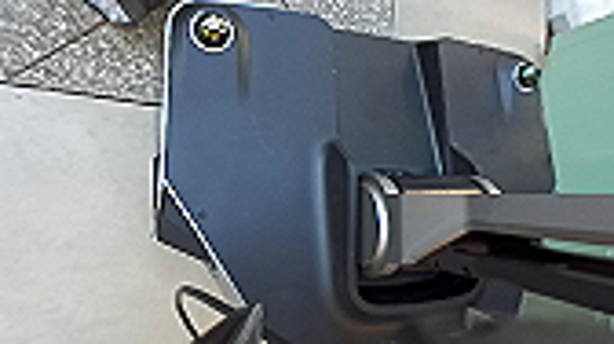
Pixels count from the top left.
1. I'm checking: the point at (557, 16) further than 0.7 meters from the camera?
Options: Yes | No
Yes
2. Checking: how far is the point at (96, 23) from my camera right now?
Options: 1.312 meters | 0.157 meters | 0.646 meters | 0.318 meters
0.646 meters
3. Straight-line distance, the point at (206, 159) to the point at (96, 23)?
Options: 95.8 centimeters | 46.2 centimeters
46.2 centimeters
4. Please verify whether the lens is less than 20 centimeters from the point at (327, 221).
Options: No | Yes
No
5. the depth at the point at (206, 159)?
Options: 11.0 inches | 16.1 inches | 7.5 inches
16.1 inches
